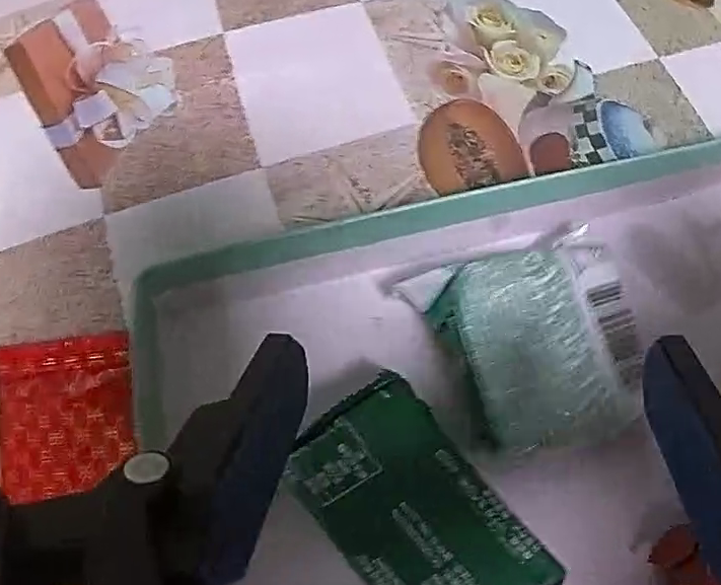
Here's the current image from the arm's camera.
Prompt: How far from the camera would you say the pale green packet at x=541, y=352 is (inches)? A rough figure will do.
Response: The pale green packet at x=541, y=352 sits about 7in away.

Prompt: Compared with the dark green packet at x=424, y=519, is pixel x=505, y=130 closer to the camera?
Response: no

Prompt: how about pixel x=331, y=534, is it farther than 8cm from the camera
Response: yes

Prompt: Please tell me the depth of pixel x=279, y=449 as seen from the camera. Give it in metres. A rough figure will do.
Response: Roughly 0.10m.

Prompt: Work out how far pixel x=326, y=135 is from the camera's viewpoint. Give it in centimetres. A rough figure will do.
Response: The camera is 23cm from pixel x=326, y=135.

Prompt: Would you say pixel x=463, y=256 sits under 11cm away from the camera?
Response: no

